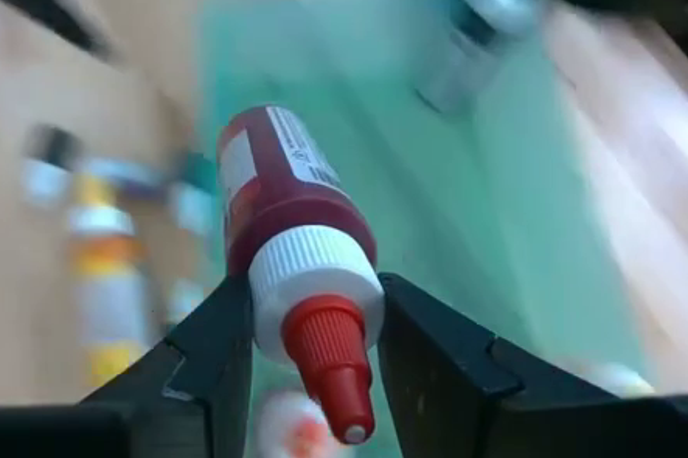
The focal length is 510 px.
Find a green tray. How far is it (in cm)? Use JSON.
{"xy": [466, 182], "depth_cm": 31.6}
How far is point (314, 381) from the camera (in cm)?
8.4
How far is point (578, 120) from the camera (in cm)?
33.4
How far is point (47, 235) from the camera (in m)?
0.296
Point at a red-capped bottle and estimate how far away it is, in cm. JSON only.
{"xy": [300, 241], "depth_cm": 10.0}
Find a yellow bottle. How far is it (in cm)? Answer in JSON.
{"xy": [114, 303], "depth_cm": 25.3}
